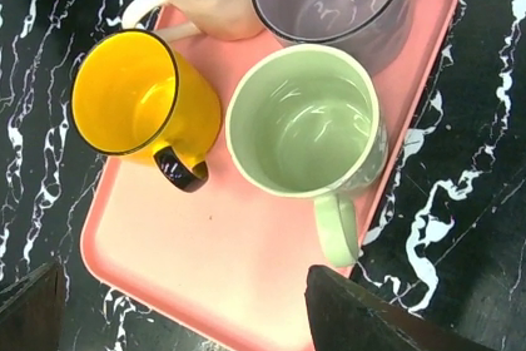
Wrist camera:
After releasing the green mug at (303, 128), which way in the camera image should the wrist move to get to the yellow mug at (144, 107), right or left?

Left.

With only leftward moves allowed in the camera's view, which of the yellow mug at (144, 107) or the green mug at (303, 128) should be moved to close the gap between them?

The green mug.

